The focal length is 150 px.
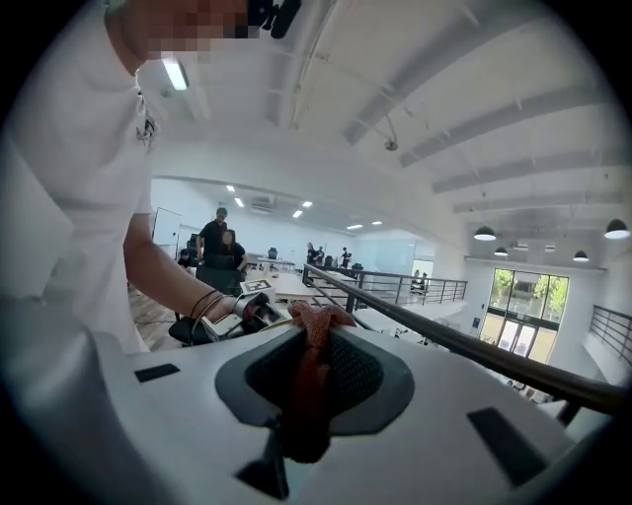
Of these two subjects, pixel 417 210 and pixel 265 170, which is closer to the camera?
pixel 265 170

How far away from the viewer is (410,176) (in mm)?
3317

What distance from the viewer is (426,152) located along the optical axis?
2402 mm

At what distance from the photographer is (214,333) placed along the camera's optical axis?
7.76 inches

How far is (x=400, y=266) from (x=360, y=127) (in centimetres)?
477.8

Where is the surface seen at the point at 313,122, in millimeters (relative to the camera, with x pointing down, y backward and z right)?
(-2443, -2272, -58)

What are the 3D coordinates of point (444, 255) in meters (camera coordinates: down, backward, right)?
(0.111, -4.381, 4.593)

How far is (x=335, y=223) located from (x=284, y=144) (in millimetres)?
4274

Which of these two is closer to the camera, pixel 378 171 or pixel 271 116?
pixel 271 116

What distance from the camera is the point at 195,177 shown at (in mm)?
1893

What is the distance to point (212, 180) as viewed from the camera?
6.604 ft

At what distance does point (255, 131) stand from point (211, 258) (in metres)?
2.31

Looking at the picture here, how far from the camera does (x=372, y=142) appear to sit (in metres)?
2.57

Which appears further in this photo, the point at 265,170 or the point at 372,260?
the point at 372,260

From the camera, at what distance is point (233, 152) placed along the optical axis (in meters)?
2.06

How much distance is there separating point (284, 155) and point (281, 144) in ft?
0.74

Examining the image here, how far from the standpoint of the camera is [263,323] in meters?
0.23

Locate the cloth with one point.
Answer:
(309, 346)
